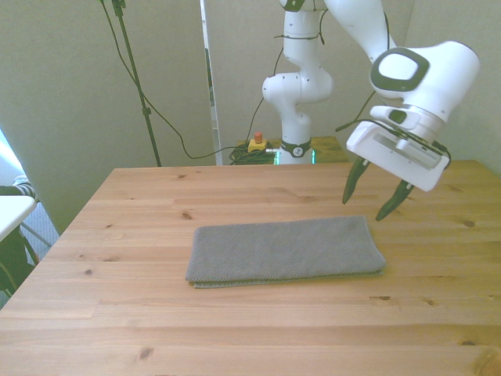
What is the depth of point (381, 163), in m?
0.593
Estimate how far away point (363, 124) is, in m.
0.577
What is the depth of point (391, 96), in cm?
61.3
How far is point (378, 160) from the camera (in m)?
0.591
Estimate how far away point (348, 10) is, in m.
0.673
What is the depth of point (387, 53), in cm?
58.7
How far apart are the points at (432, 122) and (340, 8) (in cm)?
33.8
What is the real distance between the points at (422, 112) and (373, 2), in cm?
29.4
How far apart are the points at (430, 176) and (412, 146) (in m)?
0.079
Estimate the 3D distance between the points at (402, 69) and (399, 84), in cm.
2.7
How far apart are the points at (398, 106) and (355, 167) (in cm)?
17.9
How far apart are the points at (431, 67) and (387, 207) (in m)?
0.272
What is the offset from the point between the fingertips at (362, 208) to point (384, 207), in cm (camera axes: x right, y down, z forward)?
4.7, -0.3, -0.1
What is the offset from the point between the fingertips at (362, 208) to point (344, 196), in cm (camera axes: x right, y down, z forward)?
-4.0, -2.7, -0.6
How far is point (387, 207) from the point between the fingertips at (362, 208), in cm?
5.1
